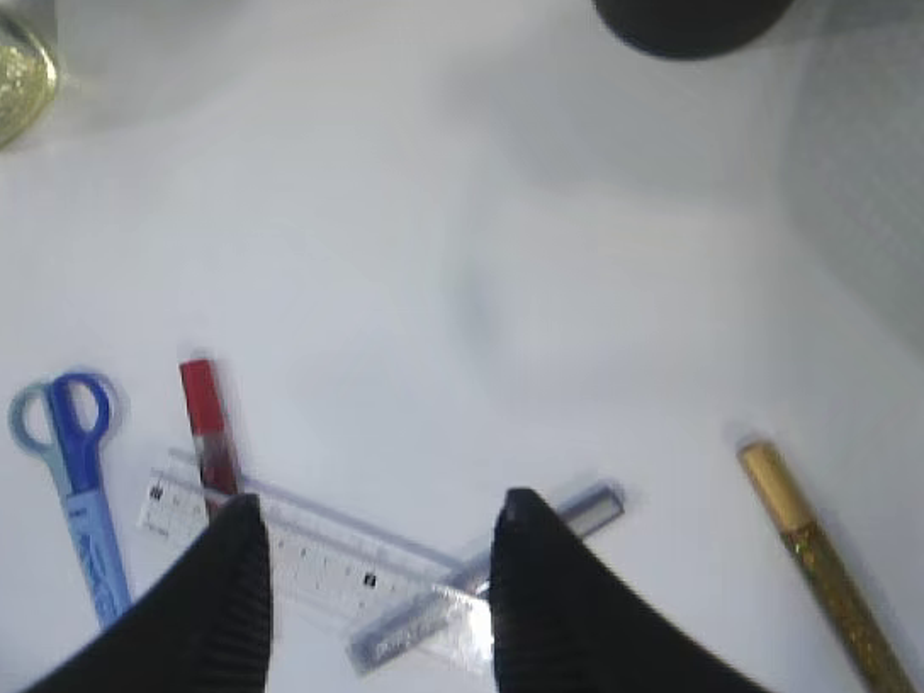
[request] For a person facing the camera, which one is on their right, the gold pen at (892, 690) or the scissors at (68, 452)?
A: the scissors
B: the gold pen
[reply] A
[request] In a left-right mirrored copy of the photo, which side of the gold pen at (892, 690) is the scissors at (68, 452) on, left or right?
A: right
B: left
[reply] A
